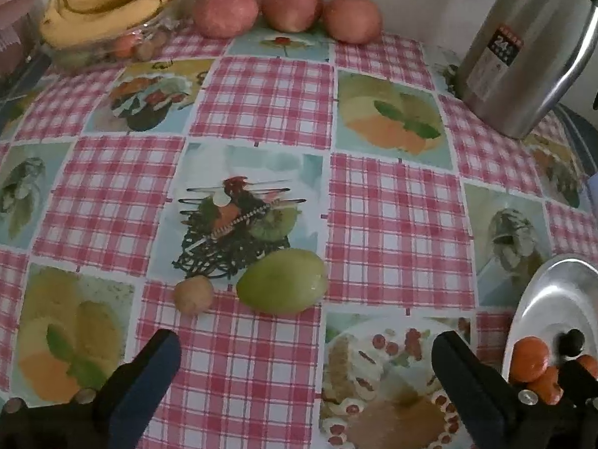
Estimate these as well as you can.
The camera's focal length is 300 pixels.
the green fruit at <281, 281>, width
I need it in inches.
=> 2.0
Let me check the distance from the green fruit at <281, 281> to the small brown fruit at <193, 294>. I need it in inches.
=> 2.1
